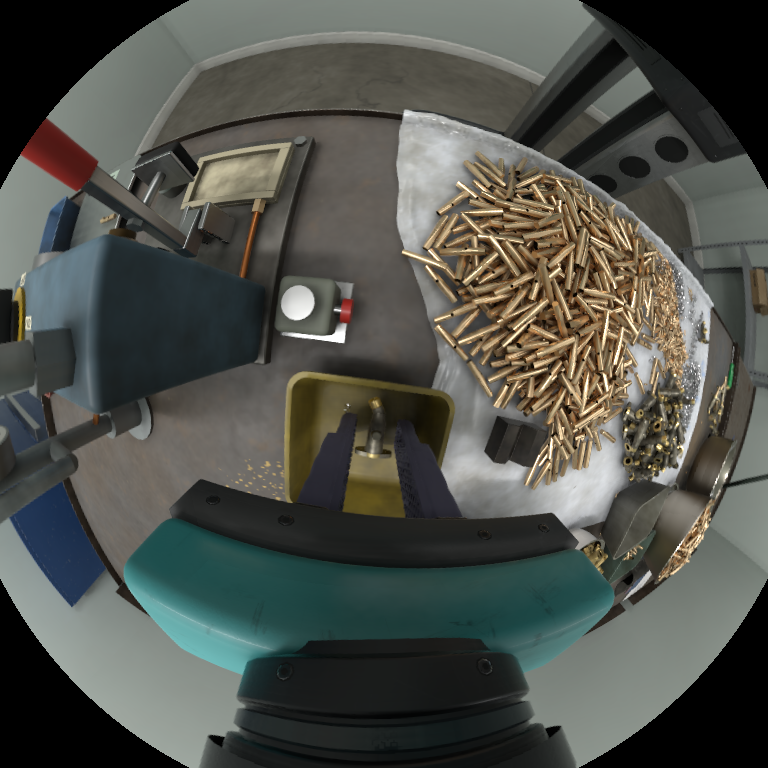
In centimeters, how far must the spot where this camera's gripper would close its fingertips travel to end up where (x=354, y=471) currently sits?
5.5

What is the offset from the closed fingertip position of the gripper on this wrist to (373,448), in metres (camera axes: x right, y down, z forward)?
(-0.002, 0.013, -0.008)

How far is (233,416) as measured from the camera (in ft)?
0.715

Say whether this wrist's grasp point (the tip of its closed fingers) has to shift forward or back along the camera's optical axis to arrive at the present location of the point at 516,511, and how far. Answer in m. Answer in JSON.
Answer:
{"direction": "forward", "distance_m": 0.047}

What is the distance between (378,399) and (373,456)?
4.6 cm

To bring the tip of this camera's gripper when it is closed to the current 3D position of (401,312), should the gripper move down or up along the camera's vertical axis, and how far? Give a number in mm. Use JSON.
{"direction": "up", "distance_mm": 95}

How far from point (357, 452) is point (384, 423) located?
0.032m

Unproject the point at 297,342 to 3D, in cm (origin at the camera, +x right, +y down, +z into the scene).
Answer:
(-7.2, -3.5, 20.7)

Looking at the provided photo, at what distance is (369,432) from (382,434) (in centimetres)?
1.0

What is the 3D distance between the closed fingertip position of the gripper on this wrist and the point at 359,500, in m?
0.063

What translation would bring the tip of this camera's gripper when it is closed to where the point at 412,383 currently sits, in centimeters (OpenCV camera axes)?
(3.1, -3.7, 1.3)

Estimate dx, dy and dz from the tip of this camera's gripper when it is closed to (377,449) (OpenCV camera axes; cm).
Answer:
(0.1, 1.4, -0.7)

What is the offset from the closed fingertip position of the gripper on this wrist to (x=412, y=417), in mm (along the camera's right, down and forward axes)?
(31, -8, 16)

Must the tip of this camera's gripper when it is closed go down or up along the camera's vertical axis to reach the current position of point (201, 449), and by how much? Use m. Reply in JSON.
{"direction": "down", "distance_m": 0.033}

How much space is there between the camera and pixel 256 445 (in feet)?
0.737

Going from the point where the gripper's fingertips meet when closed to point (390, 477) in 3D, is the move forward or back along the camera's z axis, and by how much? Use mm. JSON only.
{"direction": "forward", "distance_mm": 27}

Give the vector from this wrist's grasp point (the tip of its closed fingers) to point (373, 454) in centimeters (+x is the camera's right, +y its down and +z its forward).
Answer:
(-0.2, 1.8, -0.8)

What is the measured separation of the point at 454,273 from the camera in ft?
0.633

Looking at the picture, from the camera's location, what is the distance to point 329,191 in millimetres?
181

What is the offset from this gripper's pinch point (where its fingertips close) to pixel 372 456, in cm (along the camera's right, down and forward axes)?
(-0.2, 2.0, -0.7)
